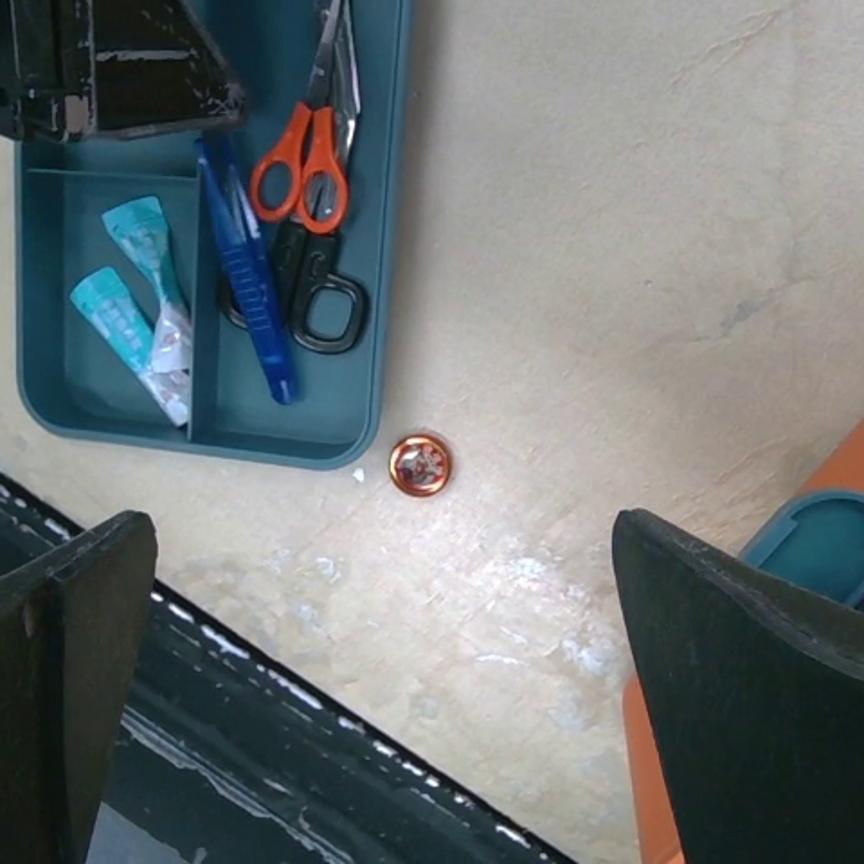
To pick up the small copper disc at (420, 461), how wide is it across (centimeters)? About 2.6 centimeters, judging by the image.
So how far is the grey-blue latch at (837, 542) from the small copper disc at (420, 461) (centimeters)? 16.3 centimeters
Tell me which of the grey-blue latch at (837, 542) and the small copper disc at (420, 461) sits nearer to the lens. The grey-blue latch is the nearer one.
